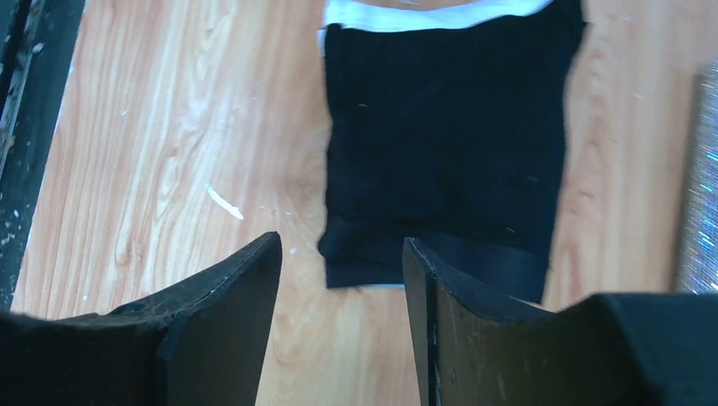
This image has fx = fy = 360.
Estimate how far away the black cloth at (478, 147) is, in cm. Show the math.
Real size ≈ 15.7 cm
Edges: (329, 143), (564, 150)
Size in the image = √((564 - 329)² + (150 - 143)²) = 235 px
Distance = focal length × real size / size in the image = 360 × 15.7 / 235 = 24.1 cm
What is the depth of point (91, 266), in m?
0.224
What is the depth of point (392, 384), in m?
0.240
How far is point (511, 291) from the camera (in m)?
0.238
